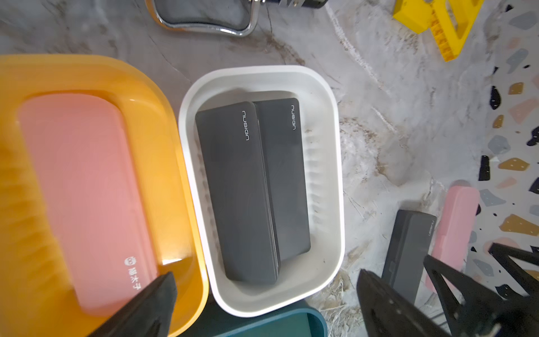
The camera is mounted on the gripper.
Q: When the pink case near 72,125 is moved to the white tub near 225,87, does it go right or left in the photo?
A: right
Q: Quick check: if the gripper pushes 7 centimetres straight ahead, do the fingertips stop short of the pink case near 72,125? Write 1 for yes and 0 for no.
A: 1
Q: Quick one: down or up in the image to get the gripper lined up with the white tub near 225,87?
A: up
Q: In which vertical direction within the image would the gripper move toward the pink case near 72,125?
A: up
